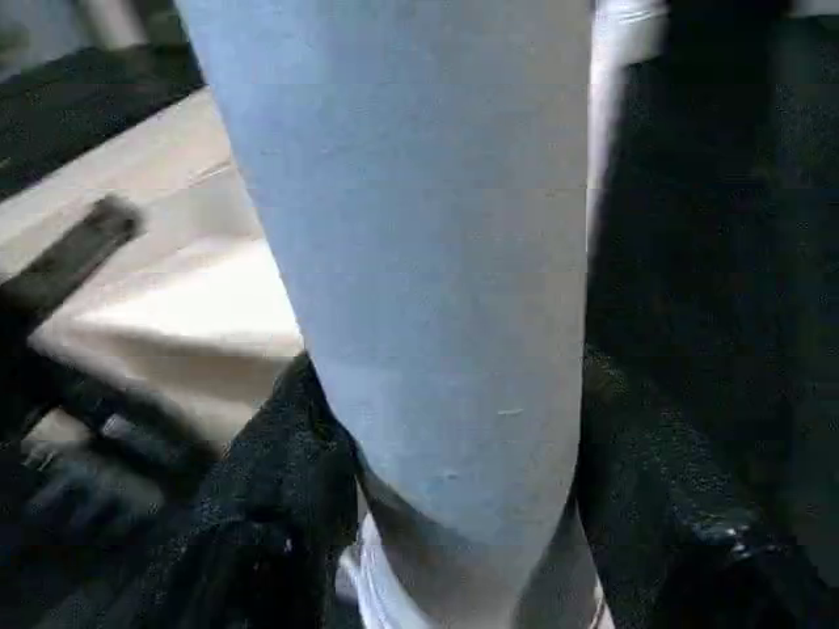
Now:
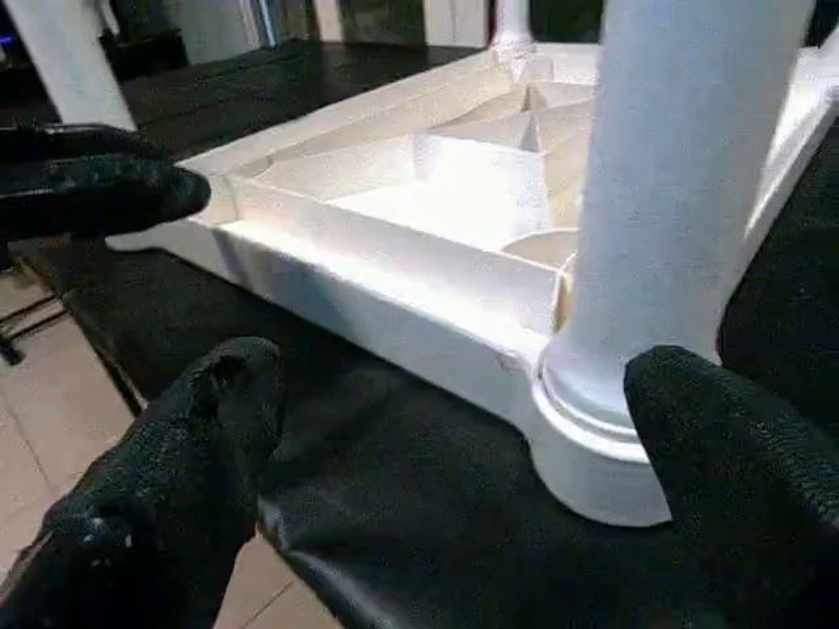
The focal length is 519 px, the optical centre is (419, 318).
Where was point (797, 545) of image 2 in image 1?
on the gripper
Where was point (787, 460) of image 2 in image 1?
on the gripper
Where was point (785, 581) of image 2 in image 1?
on the gripper
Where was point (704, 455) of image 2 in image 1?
on the gripper
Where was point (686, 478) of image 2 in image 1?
on the gripper
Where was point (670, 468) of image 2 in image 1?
on the gripper
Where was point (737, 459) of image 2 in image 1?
on the gripper
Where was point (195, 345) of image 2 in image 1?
out of view
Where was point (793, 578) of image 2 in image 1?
on the gripper
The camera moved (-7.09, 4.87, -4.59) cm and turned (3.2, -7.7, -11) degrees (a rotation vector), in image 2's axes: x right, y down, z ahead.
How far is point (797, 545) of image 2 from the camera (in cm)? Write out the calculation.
In image 1: it moves with the camera, so can't triangulate
Depth by eye ≈ 5.8 cm
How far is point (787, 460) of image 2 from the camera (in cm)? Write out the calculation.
In image 1: it moves with the camera, so can't triangulate
Depth by eye ≈ 6.2 cm
